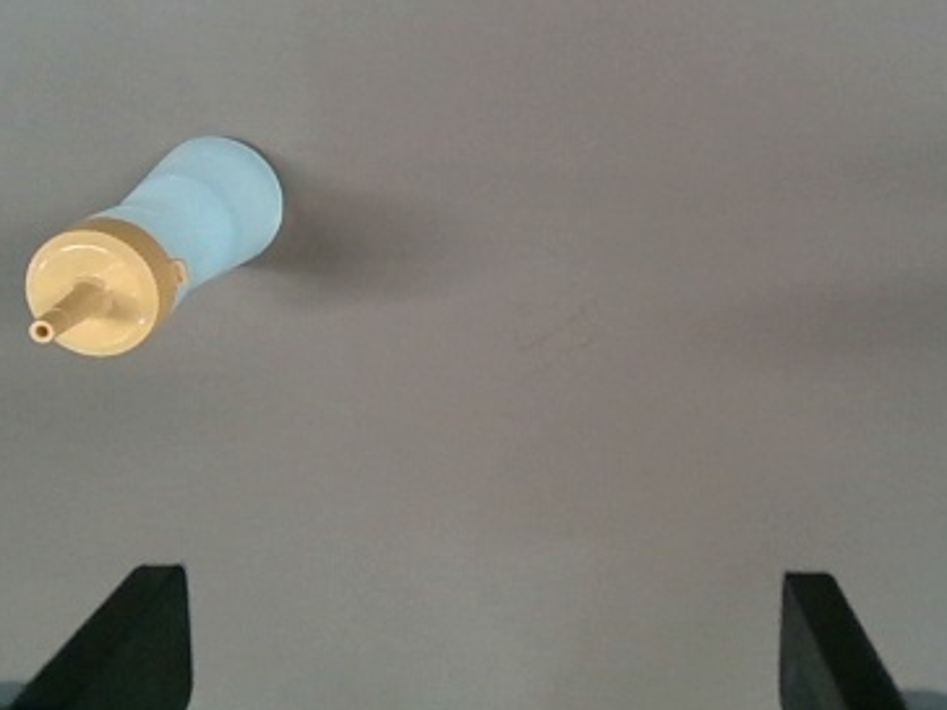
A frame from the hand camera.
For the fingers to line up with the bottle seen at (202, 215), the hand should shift 14.6 cm left.
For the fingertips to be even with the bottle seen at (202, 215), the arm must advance 29.3 cm.
